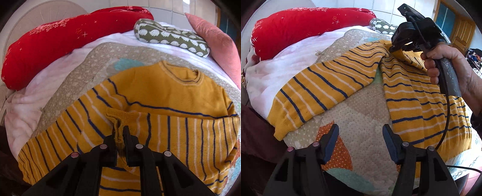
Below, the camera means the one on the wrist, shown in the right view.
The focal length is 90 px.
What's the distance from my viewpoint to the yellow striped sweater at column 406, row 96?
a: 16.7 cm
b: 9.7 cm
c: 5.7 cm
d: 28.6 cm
a
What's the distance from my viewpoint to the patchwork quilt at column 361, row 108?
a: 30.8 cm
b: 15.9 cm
b
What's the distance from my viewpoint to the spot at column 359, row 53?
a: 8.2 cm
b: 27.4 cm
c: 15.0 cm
b
